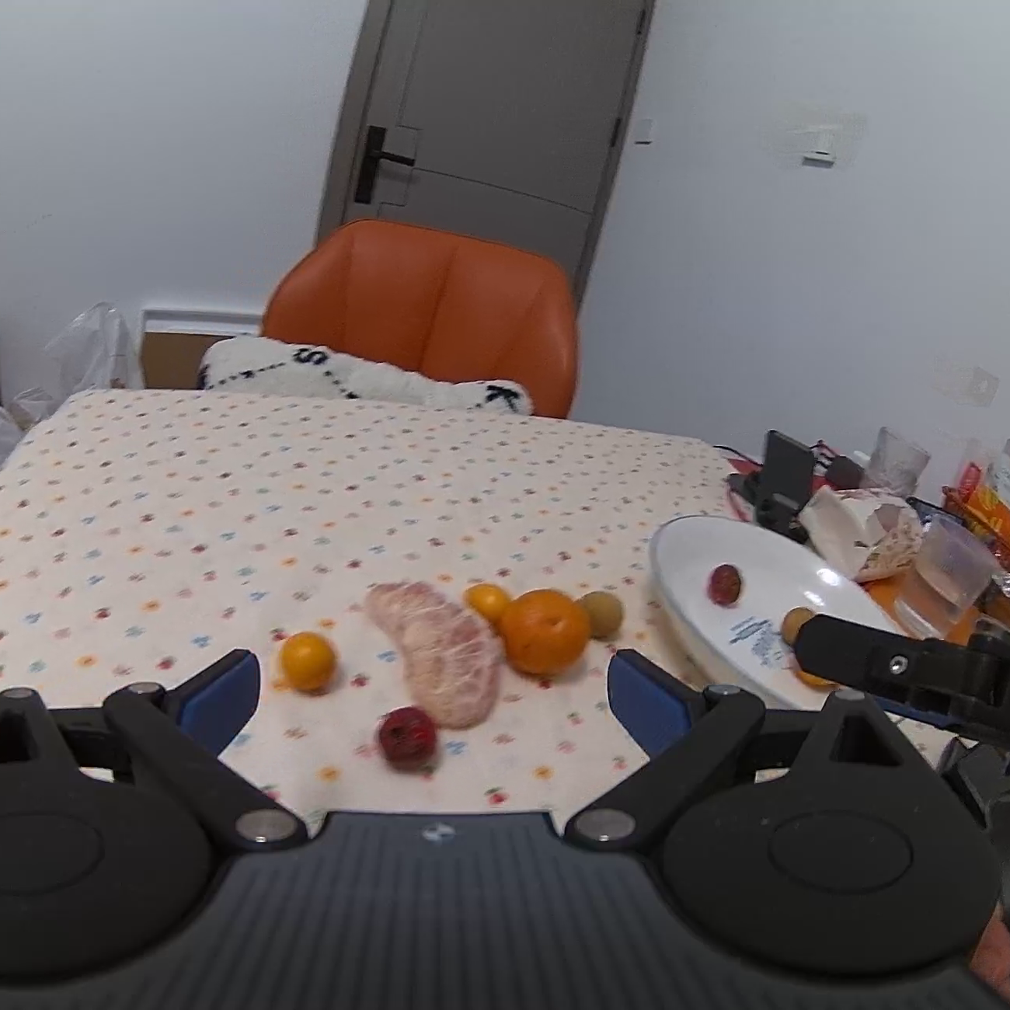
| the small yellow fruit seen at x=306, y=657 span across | 24 mm |
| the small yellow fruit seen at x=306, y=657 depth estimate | 232 mm |
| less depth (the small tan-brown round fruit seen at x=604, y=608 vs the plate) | The small tan-brown round fruit |
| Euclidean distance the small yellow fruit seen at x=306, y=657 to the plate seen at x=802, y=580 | 356 mm |
